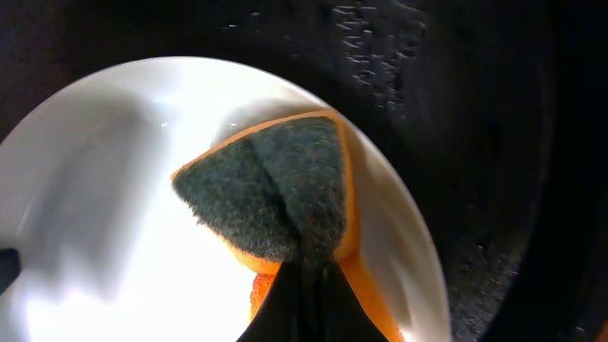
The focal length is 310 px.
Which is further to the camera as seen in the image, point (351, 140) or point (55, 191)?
point (55, 191)

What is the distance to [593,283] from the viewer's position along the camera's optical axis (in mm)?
109

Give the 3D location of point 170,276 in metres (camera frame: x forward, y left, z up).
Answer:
(0.130, 0.056, -0.046)

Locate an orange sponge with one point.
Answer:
[275,190]

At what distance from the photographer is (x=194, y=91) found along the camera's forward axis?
4.59 inches

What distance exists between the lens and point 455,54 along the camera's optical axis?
0.11m

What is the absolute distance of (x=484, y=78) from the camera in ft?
0.36

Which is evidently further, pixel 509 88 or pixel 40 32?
pixel 40 32

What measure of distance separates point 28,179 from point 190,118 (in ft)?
0.25

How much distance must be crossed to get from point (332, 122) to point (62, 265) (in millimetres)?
134

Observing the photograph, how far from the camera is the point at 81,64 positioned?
131 mm

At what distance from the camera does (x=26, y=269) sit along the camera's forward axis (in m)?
0.14

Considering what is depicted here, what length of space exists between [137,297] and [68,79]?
9.9cm

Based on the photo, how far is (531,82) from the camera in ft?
0.35

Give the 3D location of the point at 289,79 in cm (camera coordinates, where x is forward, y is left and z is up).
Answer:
(12.0, 0.5, 3.5)

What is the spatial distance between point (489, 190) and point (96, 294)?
0.17 metres

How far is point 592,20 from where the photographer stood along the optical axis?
0.343ft
